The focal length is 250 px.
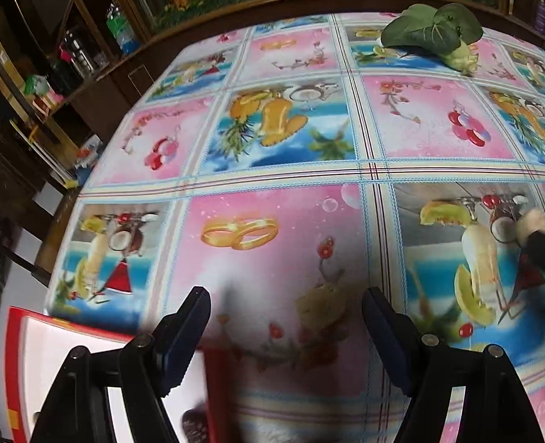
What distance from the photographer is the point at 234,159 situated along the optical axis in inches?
7.54

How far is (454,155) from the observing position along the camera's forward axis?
0.143 m

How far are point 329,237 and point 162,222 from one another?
12.4 cm

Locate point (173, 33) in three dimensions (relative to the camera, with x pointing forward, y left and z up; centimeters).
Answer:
(83.7, 46.6, 85.7)

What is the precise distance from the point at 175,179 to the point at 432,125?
0.219 meters

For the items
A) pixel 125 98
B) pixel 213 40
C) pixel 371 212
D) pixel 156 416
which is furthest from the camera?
pixel 125 98

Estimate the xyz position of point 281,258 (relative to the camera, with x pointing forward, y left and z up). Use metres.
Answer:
(0.141, -0.005, -0.021)

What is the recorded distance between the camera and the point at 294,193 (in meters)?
0.161

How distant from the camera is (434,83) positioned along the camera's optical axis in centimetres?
18.9

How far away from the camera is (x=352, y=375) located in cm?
10.0

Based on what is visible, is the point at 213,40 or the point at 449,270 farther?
the point at 213,40

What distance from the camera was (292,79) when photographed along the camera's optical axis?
0.237 meters

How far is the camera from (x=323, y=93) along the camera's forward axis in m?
0.211

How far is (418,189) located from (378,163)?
0.034 metres

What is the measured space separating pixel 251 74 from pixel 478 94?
0.861 ft

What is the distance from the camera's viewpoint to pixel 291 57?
269 millimetres

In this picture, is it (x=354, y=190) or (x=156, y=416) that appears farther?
(x=354, y=190)
